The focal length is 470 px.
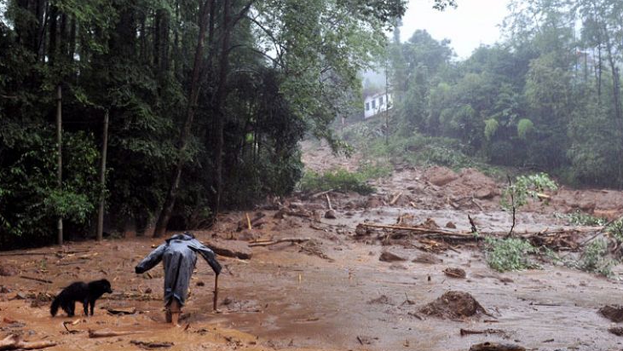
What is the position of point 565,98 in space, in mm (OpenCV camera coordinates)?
(17799, -5406, 32290)

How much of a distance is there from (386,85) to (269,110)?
2913 centimetres

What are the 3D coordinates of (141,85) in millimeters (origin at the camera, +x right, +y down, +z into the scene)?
(-4564, -2421, 12655)

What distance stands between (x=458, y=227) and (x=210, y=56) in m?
11.5

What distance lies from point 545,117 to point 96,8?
3283 centimetres

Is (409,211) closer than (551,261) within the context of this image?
No

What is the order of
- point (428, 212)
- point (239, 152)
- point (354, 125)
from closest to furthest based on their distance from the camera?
point (239, 152) < point (428, 212) < point (354, 125)

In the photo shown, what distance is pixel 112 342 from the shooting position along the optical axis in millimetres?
4901

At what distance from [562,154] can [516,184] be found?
22699 mm

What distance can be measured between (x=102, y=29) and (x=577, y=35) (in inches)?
1353

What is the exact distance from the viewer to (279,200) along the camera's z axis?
76.3 feet

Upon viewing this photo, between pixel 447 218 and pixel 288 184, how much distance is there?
754 cm

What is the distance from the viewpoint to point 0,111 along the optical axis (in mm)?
10240

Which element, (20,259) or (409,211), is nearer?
(20,259)

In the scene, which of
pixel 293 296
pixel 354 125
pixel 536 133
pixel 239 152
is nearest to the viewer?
pixel 293 296

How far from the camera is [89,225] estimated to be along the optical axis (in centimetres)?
1287

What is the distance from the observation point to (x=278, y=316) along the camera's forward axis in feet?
22.7

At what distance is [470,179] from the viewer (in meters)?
30.4

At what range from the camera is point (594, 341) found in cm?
609

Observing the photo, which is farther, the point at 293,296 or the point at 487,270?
the point at 487,270

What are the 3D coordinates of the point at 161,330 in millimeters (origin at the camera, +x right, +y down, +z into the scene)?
(-1771, 1837, 5527)

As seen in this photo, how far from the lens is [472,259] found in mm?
13303

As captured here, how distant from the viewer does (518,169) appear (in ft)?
116
